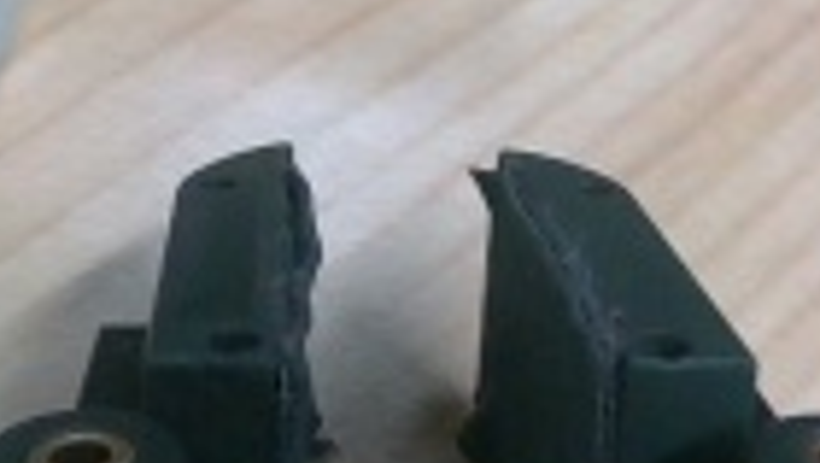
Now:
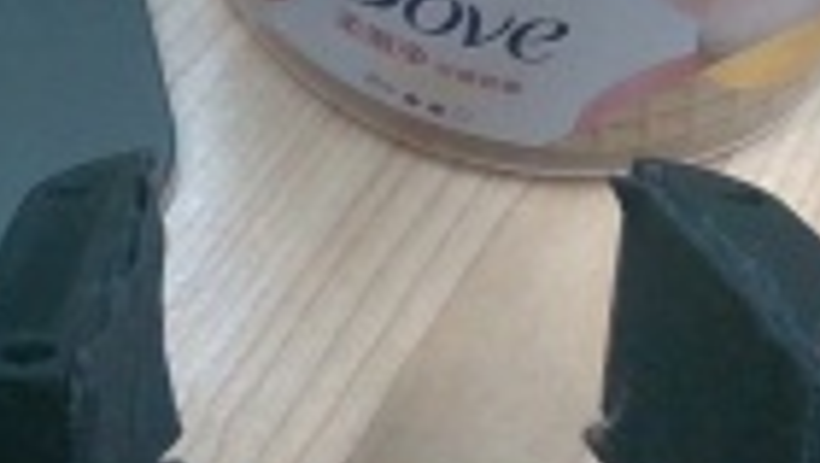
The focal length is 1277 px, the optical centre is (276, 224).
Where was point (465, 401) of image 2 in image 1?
out of view
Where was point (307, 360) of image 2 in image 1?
out of view
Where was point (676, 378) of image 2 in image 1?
on the gripper
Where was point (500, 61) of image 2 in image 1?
out of view
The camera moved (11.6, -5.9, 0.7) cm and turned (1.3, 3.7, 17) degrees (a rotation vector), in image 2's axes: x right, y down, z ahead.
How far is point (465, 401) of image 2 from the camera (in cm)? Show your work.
Match in image 1: out of view, so can't triangulate
Estimated depth ≈ 14.2 cm
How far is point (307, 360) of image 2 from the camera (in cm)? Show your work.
Match in image 1: out of view, so can't triangulate
Estimated depth ≈ 14.4 cm
